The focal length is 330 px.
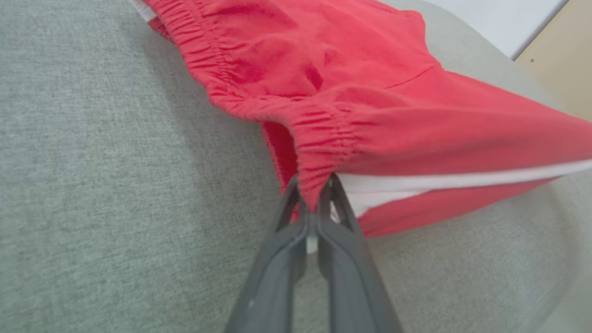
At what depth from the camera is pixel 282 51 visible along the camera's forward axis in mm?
161

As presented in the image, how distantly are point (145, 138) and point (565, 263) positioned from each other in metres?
0.283

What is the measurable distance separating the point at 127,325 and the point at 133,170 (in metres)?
0.059

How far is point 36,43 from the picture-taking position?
0.155 meters

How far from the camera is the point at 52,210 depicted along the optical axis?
0.118 metres

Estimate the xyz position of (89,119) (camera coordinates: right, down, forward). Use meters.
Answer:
(-0.088, -0.020, 0.143)

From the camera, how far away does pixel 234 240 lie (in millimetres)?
138

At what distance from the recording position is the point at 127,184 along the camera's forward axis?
134mm

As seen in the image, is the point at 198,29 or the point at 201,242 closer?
the point at 201,242

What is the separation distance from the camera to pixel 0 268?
104 millimetres

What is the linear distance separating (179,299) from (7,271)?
53mm

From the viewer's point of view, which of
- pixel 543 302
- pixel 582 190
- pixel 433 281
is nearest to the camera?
pixel 433 281

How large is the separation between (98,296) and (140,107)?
0.277 feet

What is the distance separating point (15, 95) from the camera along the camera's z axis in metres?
0.136

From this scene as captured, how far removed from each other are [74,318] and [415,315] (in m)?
0.137

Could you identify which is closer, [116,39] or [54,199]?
[54,199]

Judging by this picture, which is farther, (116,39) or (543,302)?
(543,302)

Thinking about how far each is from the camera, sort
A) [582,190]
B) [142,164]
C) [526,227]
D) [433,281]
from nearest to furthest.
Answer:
[142,164] < [433,281] < [526,227] < [582,190]

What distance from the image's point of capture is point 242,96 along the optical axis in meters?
0.148

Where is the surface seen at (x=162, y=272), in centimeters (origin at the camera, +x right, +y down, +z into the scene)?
(-4.8, 3.8, 12.1)

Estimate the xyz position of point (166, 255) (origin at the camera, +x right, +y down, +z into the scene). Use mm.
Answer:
(-48, 33, 125)

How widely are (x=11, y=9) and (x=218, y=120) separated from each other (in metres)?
0.120

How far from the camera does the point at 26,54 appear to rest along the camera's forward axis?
0.491 feet
